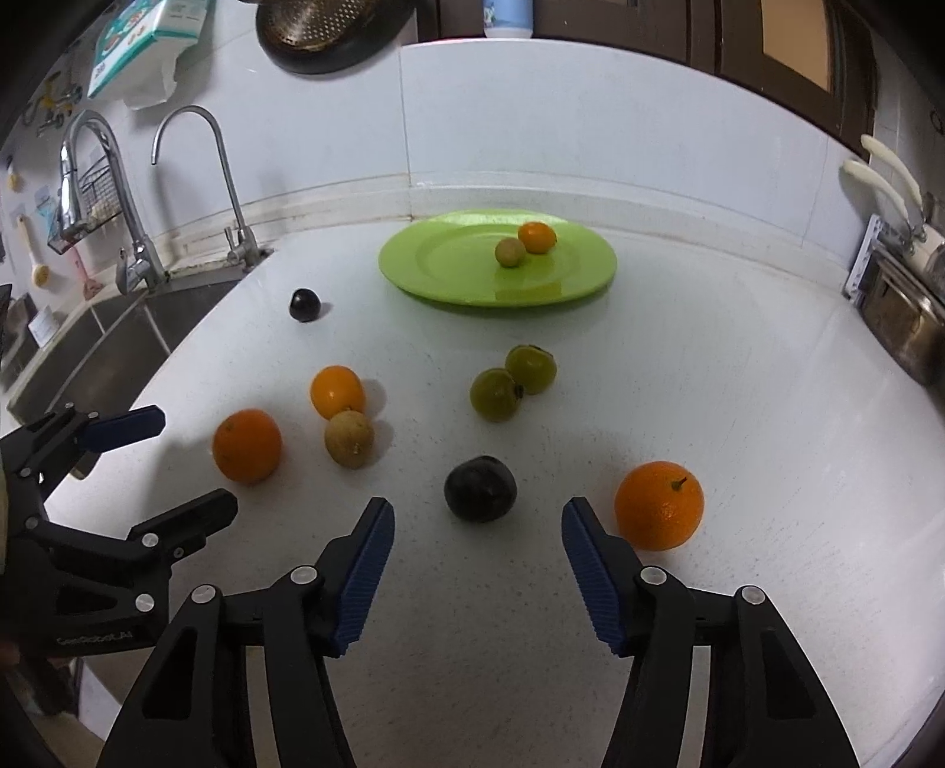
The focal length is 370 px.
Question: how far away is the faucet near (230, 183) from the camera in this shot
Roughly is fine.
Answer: Roughly 32 cm from the viewpoint.

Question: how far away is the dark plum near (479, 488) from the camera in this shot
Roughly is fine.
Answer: Roughly 14 cm from the viewpoint.

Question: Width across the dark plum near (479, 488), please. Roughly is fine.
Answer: Something like 3 cm.

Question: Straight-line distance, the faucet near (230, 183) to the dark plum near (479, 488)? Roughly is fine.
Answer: My estimate is 48 cm.

